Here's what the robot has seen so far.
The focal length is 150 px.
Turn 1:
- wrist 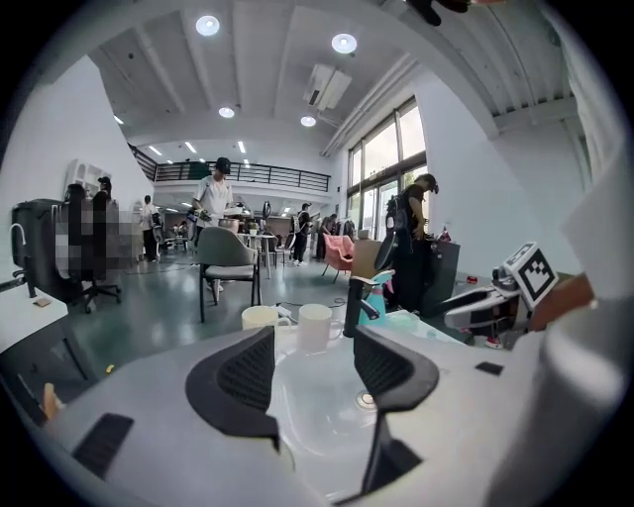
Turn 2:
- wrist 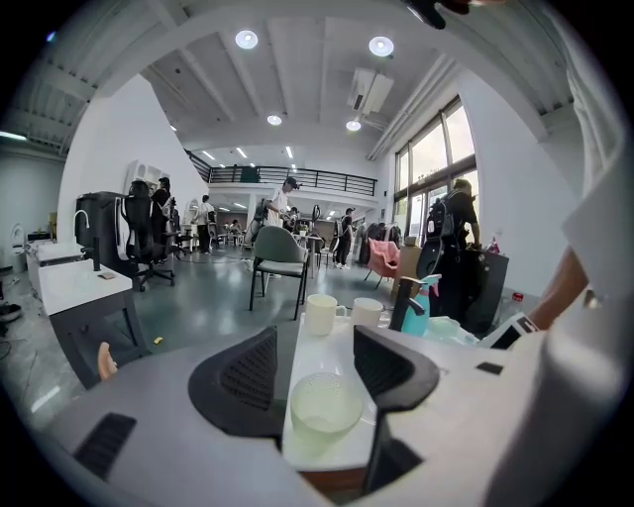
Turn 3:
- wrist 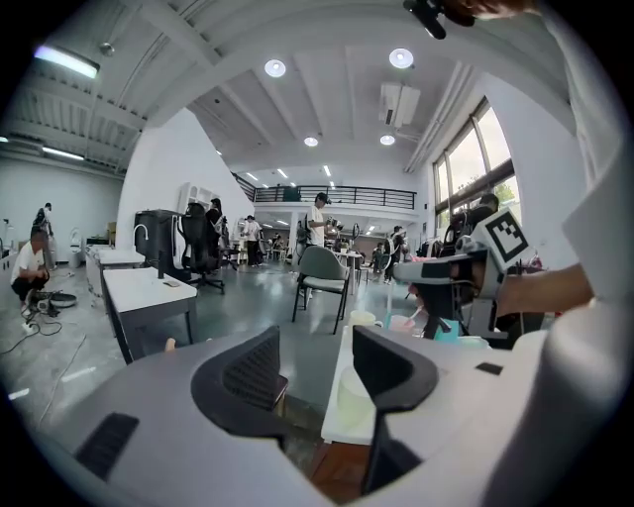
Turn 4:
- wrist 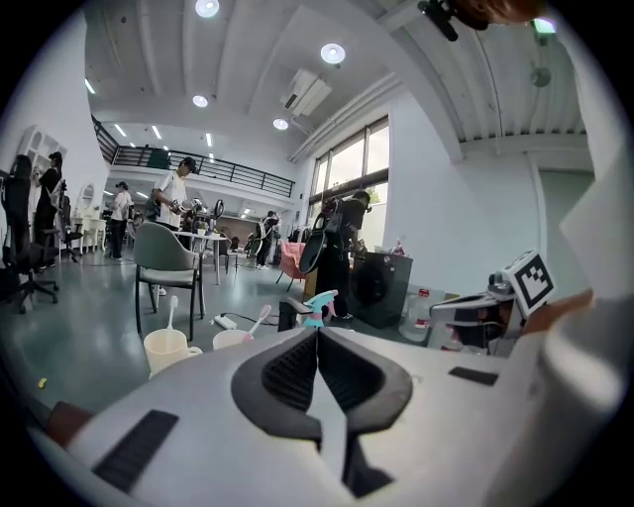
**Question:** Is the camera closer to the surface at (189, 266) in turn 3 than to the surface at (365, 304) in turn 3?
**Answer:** Yes

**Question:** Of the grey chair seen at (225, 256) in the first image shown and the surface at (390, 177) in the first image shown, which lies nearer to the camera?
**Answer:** The grey chair seen at (225, 256) in the first image shown

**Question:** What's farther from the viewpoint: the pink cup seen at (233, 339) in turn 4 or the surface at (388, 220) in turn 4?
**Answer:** The surface at (388, 220) in turn 4

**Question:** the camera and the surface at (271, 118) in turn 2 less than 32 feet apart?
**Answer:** Yes

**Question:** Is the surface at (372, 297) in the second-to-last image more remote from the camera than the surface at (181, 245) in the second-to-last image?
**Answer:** Yes

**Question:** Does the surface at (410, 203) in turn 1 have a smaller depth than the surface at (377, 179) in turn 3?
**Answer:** Yes

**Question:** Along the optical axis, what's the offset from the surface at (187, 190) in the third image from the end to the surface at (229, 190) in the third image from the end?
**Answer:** 8.3 feet

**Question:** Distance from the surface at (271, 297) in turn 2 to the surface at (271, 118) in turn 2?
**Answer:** 19.5 feet

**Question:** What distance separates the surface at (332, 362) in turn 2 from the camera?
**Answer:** 0.9 feet

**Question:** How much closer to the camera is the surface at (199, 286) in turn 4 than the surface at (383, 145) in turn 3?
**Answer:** 13.9 feet

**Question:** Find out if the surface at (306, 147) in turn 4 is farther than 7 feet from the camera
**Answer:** Yes

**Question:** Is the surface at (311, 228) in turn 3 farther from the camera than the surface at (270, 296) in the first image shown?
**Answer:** Yes

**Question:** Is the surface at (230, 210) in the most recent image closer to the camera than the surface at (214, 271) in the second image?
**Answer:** No

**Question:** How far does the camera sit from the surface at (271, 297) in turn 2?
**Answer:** 5.4 feet

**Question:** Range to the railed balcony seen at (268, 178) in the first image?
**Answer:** 18.1 feet

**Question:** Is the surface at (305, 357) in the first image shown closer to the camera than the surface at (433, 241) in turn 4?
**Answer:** Yes

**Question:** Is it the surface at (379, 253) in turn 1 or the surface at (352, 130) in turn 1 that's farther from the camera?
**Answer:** The surface at (352, 130) in turn 1

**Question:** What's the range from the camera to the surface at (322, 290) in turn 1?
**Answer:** 7.0 feet

